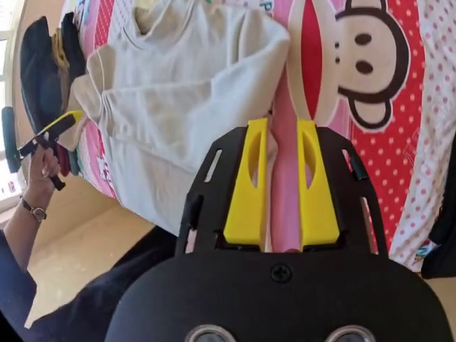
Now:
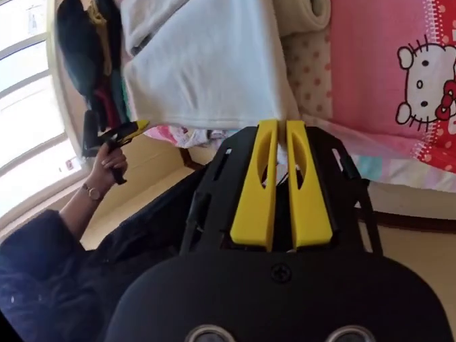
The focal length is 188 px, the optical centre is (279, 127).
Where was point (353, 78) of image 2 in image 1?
[283, 223]
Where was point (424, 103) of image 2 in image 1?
hidden
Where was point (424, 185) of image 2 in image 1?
hidden
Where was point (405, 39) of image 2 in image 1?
hidden
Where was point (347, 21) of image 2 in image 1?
[285, 191]
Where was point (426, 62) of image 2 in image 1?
hidden
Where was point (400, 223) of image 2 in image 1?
hidden
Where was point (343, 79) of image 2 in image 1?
[277, 222]
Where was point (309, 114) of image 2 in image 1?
hidden
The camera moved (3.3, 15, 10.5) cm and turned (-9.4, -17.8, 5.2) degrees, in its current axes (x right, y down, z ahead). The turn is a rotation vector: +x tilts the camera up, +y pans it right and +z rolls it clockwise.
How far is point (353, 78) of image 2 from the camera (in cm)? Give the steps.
Match in image 1: (283, 223)
Lens distortion: too large to triangulate
Depth by eye ≈ 17.4 cm
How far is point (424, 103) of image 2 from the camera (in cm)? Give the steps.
Match in image 1: hidden, so can't triangulate
Depth by eye ≈ 14.6 cm
